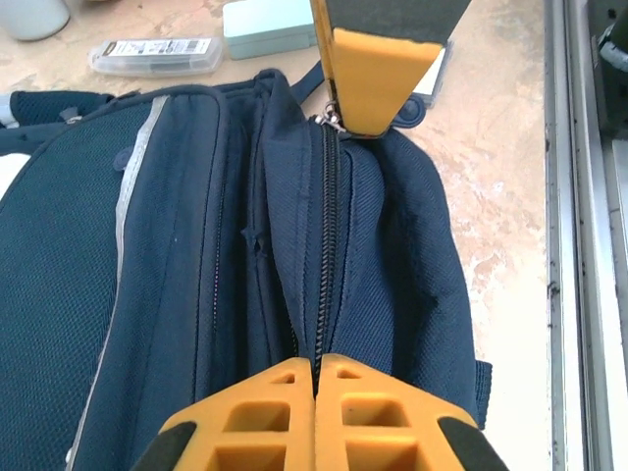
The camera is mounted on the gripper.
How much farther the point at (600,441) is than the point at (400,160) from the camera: 2.1 inches.
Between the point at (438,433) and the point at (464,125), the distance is 12.0 inches.
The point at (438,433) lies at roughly 2.3 inches from the camera.
